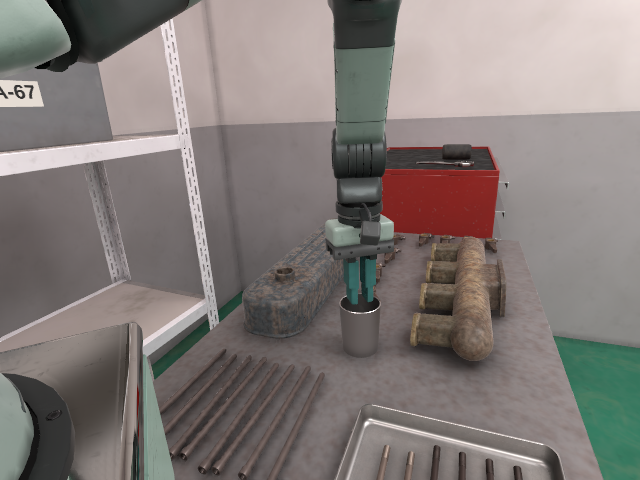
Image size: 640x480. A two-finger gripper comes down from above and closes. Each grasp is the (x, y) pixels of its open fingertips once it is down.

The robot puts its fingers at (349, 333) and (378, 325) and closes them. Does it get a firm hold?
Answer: No

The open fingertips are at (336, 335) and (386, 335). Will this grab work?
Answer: No

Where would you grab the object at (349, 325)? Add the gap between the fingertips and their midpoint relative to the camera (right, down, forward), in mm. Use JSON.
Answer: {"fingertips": [[336, 325], [384, 325]], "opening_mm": 77, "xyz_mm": [66, 138, 605]}

